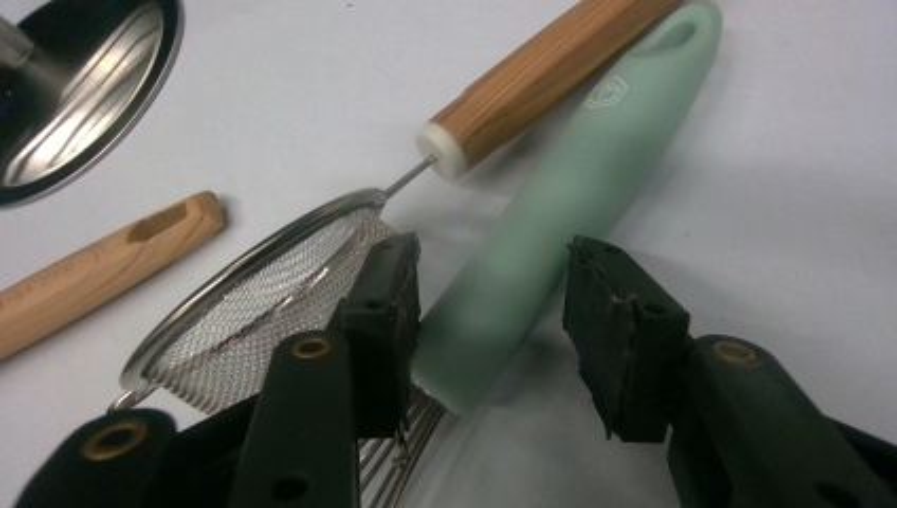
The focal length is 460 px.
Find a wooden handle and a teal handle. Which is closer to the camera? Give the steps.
Wooden handle: pixel (92, 276), depth: about 15.5 cm
Teal handle: pixel (574, 195), depth: about 9.5 cm
Depths: 9.5 < 15.5
Closer to the camera: teal handle
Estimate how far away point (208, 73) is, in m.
0.204
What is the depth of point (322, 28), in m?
0.192
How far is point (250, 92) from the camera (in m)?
0.190
